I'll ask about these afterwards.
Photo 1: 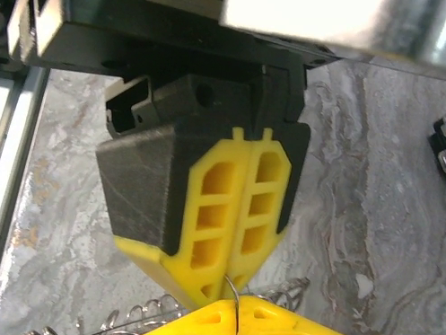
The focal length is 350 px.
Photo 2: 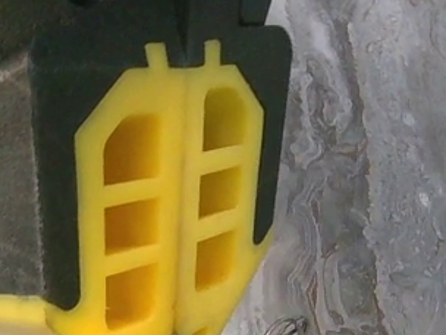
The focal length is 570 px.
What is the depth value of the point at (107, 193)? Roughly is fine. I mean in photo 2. Around 8 cm
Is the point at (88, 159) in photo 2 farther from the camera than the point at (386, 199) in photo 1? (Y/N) N
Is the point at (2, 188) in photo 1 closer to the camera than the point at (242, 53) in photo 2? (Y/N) N
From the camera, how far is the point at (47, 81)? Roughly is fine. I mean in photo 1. Around 31 cm
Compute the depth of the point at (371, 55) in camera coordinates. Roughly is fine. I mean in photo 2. Around 43 cm
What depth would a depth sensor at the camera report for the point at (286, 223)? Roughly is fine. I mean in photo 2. Around 33 cm
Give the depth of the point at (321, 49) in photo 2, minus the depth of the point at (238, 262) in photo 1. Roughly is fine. 31 cm
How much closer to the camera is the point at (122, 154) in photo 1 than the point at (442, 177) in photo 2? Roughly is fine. 29 cm
